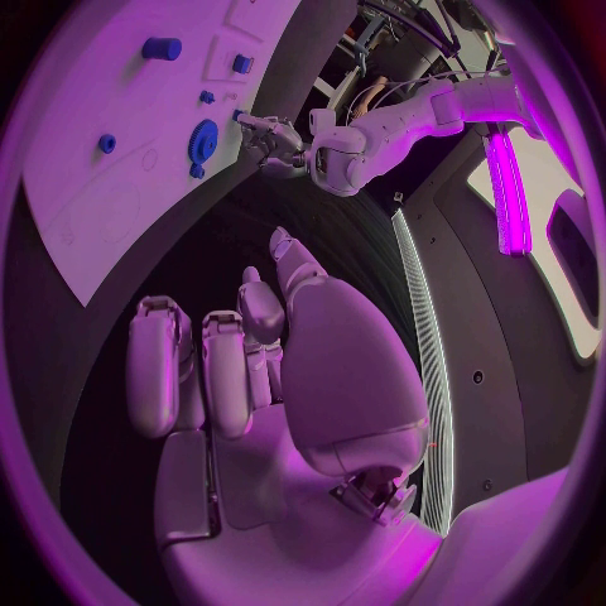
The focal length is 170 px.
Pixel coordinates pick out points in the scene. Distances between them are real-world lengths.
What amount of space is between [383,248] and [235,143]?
180.2 centimetres

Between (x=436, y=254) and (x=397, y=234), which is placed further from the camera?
(x=397, y=234)

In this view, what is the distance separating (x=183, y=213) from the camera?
283 millimetres

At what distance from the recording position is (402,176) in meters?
2.29

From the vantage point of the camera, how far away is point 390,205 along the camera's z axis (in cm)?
263.2

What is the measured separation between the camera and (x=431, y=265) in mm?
1635

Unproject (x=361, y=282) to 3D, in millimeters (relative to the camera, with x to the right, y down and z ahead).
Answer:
(446, -120, 1157)

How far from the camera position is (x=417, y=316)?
154.0 cm

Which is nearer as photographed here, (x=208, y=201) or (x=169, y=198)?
(x=169, y=198)

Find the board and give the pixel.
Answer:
(76, 241)

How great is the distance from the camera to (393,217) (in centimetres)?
265.3

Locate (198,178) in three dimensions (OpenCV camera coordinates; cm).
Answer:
(-17.3, -17.2, 23.2)

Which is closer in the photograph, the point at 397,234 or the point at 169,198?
the point at 169,198

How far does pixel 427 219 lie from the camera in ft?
6.29

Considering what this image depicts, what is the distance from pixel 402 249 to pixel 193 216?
2.56 m

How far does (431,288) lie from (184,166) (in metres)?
2.12

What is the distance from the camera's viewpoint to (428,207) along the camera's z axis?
6.406 feet

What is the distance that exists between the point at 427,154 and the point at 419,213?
931 millimetres
